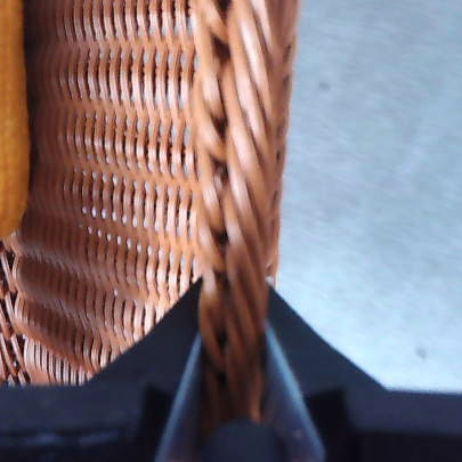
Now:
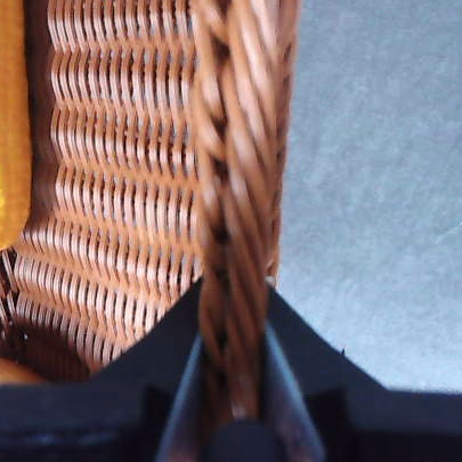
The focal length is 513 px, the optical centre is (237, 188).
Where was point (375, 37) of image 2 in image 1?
out of view
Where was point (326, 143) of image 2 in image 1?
[424, 132]
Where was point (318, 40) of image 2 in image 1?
[426, 23]
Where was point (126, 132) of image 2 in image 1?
moved
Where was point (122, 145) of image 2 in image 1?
moved
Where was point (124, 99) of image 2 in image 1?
moved
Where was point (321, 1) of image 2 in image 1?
out of view
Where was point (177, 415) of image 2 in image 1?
on the gripper
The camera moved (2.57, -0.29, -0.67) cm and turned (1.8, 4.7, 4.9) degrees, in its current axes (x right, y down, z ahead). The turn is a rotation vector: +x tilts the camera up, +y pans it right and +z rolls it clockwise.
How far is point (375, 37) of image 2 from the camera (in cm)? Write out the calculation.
Match in image 1: out of view, so can't triangulate
Depth ≈ 29.9 cm
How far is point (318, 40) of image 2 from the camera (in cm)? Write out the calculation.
Match in image 1: (426, 23)
Lens distortion: small
Corrected for the turn = (426, 23) rotated by (-1.8, -4.7, -4.9) degrees = (365, 31)
Disparity in x = 365 - 318 = 47 px
Pixels from centre = 365 - 237 = 128 px
Depth = (focal length * move right - pixels from centre * move ahead) / disparity = (513 * 2.57 - 128 * (-0.67)) / 47 = (1318.41 - (-85.76)) / 47 = 1404.17 / 47 = 29.9 cm
